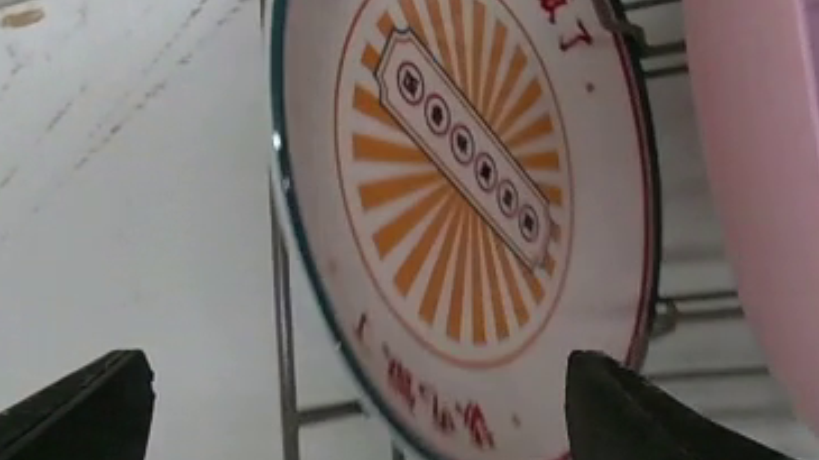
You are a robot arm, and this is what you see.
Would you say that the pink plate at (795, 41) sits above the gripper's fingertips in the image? Yes.
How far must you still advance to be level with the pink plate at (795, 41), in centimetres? Around 4.4 centimetres forward.
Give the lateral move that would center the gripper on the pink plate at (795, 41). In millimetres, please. 77 millimetres right to line up with the pink plate at (795, 41).
